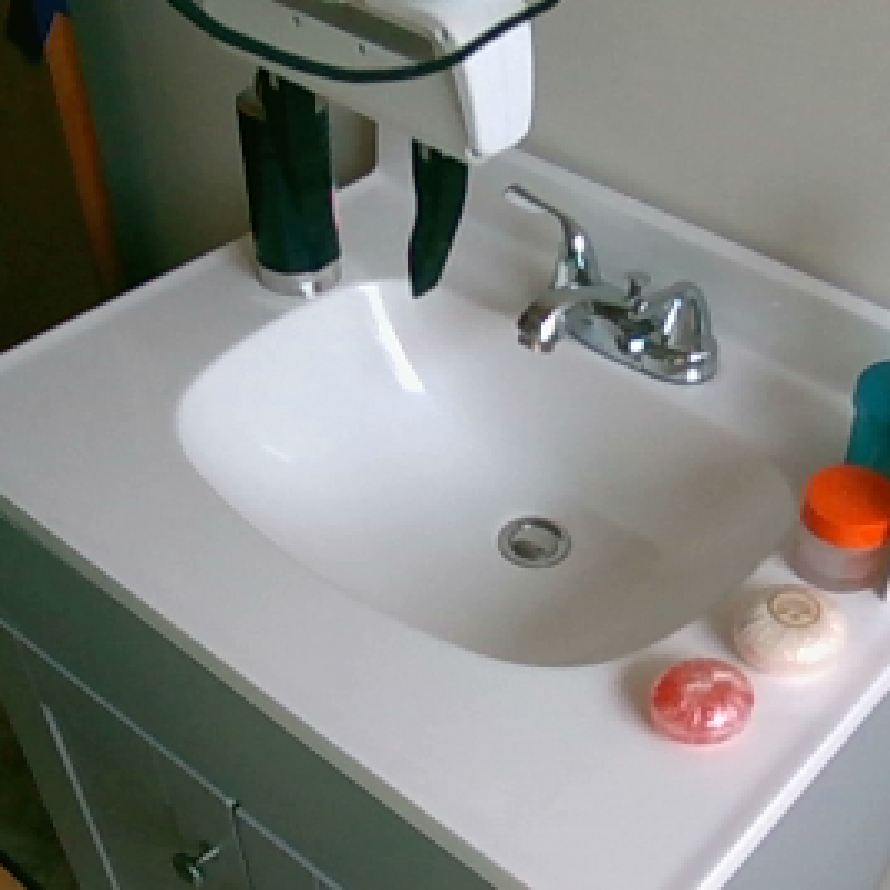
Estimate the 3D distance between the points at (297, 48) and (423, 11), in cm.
10.1
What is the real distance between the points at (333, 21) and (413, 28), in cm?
5.1
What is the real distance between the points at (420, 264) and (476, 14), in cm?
14.4
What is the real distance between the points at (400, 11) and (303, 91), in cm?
11.1
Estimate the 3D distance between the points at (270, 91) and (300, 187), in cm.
5.1
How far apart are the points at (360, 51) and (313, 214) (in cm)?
13.0
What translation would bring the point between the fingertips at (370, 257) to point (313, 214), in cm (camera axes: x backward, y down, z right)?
-0.8, -2.6, -3.2
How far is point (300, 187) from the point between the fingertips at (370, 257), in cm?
5.1
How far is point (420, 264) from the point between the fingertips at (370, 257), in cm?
5.5
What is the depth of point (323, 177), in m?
0.716
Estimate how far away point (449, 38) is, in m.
0.559
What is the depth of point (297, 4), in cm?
61.9
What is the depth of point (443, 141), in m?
0.605
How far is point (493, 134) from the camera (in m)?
0.589
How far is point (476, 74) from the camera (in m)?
0.566
